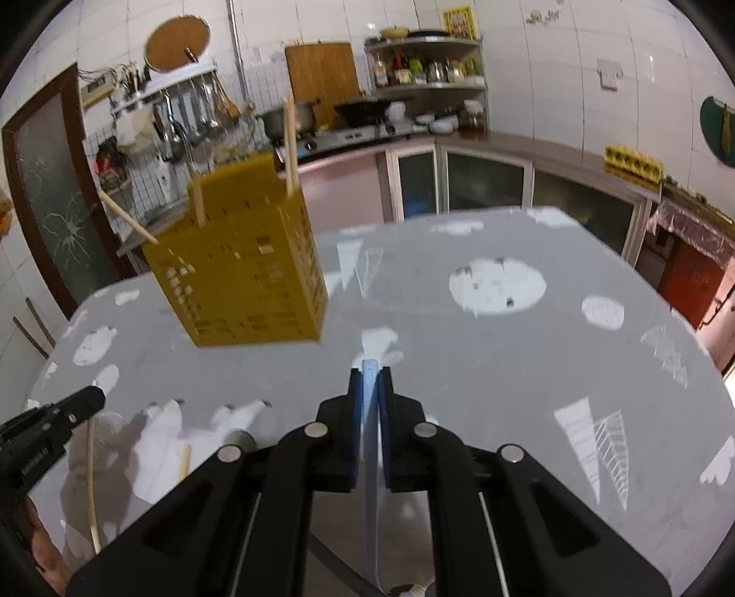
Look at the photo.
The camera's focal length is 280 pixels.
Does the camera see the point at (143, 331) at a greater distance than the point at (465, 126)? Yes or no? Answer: no
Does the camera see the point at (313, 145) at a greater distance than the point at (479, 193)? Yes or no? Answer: no
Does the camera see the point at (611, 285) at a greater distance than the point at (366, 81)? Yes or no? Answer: no
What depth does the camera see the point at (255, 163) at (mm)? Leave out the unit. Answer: 235
